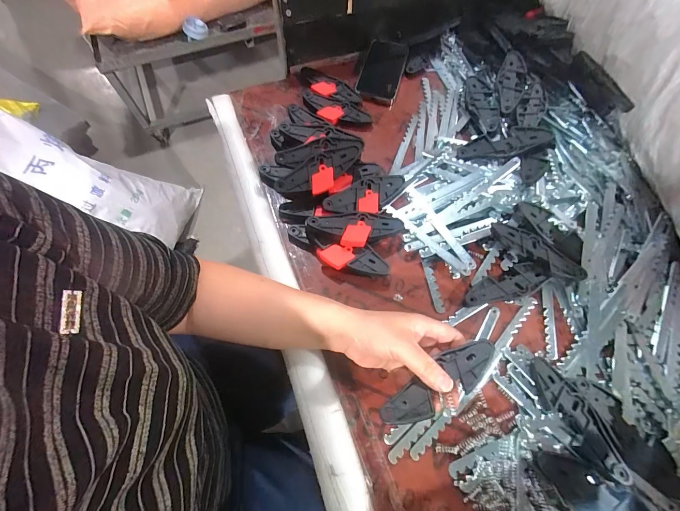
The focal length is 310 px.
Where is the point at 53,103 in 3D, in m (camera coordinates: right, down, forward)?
(-1.162, -0.614, 1.255)

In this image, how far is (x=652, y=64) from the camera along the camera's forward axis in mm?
434

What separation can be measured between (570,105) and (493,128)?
5.26 inches

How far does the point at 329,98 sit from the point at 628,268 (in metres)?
0.506

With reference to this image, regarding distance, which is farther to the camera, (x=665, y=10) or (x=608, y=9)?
(x=608, y=9)

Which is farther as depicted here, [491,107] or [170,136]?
[170,136]

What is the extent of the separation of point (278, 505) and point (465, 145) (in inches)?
23.26

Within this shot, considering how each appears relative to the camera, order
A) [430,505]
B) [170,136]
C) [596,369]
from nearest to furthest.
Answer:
[430,505] < [596,369] < [170,136]

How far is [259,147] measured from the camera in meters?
0.488

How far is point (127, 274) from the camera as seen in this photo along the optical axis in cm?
25.7

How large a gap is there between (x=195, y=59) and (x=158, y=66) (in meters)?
0.196

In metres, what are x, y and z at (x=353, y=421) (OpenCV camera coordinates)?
(0.015, 0.187, 0.348)

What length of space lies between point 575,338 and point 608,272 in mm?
104

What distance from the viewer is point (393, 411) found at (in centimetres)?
28.9

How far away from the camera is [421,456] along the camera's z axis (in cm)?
33.4

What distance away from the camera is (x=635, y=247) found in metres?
0.428

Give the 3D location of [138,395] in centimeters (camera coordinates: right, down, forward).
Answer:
(-14.5, 10.0, 22.2)

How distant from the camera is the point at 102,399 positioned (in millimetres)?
208

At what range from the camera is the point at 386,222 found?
418 millimetres

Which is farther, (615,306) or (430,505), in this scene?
(615,306)

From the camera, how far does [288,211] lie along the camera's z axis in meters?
0.432

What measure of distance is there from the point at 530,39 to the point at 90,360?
73.2 centimetres

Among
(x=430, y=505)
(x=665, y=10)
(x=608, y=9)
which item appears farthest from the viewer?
(x=608, y=9)
